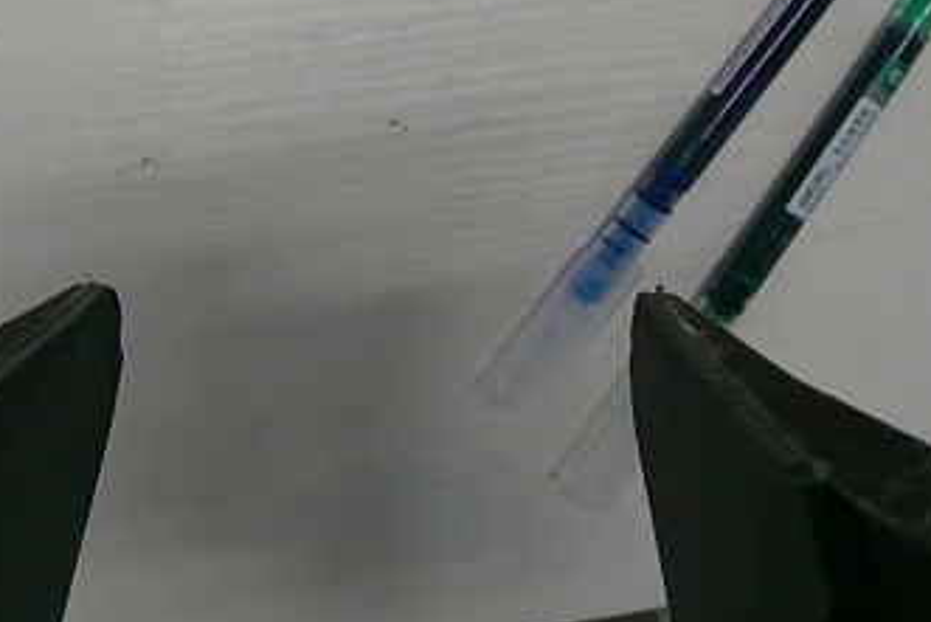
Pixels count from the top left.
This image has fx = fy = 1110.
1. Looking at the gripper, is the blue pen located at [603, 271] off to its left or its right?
right
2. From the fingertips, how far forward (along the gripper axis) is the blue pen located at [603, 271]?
about 6.1 cm
